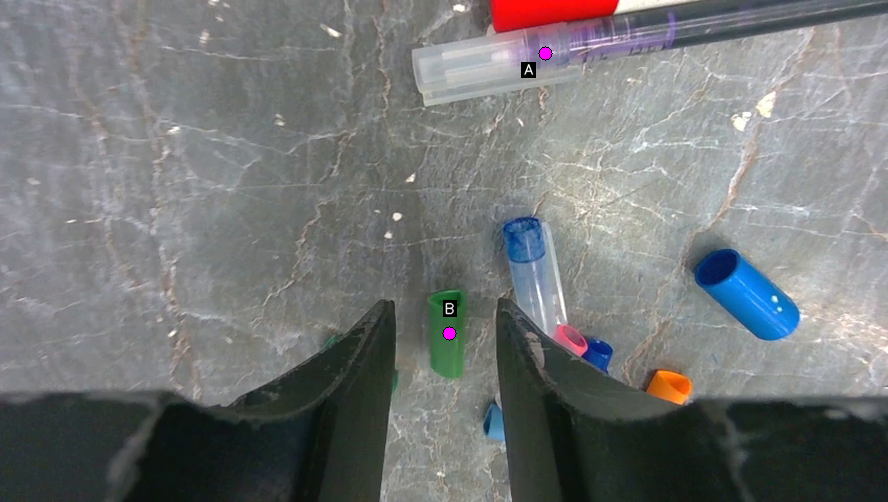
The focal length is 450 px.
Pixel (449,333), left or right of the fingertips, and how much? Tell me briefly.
0.1 cm to the right to line up with pixel (449,333).
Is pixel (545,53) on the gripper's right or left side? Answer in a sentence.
I'm going with right.
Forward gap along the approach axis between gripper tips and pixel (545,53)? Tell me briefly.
2.9 cm.
